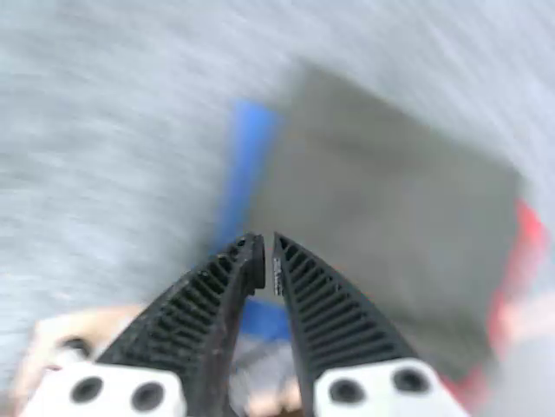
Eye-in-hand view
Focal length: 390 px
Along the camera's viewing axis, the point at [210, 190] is 0.27 m out.
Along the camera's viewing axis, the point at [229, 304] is 0.10 m out.
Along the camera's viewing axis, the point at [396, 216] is 0.30 m out.
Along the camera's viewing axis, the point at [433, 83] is 0.31 m out.
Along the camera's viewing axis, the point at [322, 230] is 0.29 m out.
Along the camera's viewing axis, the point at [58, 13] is 0.25 m out.
